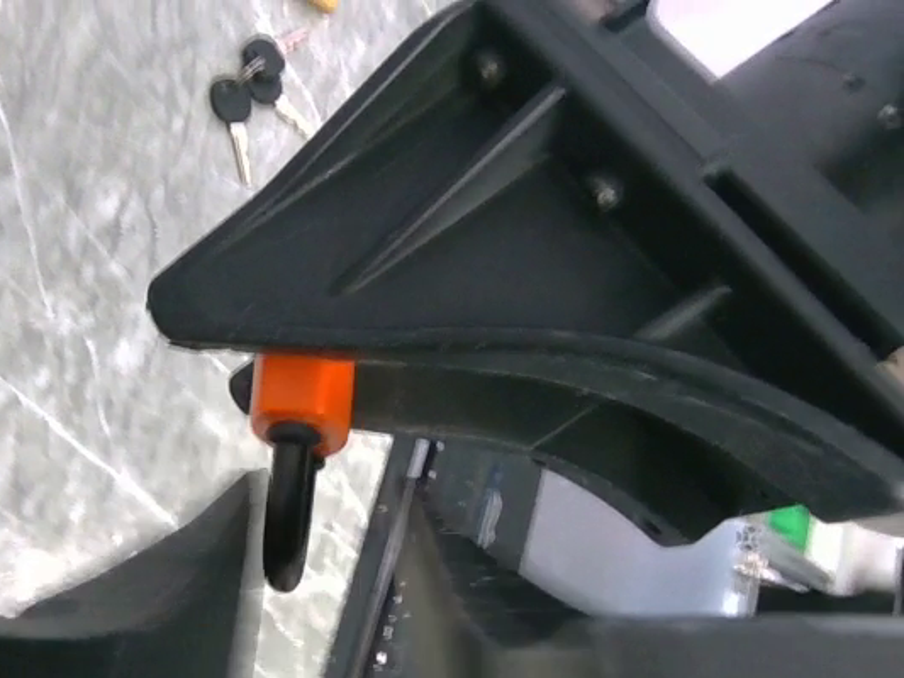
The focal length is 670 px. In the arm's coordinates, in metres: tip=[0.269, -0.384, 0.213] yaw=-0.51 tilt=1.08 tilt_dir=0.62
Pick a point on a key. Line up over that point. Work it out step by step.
Key: at (231, 102)
Spot straight below the gripper: (83, 460)
Error right in the image: about 0.065 m
Error up in the image: about 0.185 m
Image right, in the arm's axes = (cos(yaw), sin(yaw)) = (cos(-0.51), sin(-0.51)) = (0.873, -0.488)
Image up, in the arm's axes = (-sin(yaw), cos(yaw)) = (0.488, 0.873)
Move = error right * image right + error up * image up = 0.065 * (0.873, -0.488) + 0.185 * (0.488, 0.873) = (0.147, 0.130) m
New position = tip + move = (0.269, -0.384) + (0.147, 0.130) = (0.416, -0.254) m
Length of the move = sqrt(0.147^2 + 0.130^2) = 0.196 m
Lined up before the move (within 0.02 m)? 0.196 >= 0.02, so no
